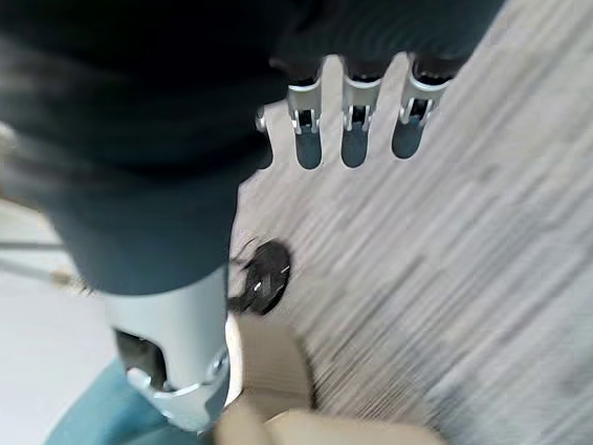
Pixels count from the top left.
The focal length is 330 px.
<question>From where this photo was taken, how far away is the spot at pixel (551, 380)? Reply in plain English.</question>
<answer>The distance between the lens and the spot at pixel (551, 380) is 557 millimetres.</answer>
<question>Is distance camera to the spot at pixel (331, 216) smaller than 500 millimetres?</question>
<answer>No</answer>
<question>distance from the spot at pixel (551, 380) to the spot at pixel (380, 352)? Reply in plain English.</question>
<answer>Taking depth into account, the spot at pixel (551, 380) and the spot at pixel (380, 352) are 338 millimetres apart.</answer>
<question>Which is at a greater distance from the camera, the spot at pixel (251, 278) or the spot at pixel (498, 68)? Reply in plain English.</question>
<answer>Of the spot at pixel (251, 278) and the spot at pixel (498, 68), the more distant from the viewpoint is the spot at pixel (251, 278).</answer>
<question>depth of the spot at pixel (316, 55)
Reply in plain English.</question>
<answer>Relative to the camera, the spot at pixel (316, 55) sits at a depth of 54 millimetres.</answer>
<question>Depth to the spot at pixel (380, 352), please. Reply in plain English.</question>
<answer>The spot at pixel (380, 352) is at a depth of 808 millimetres.</answer>
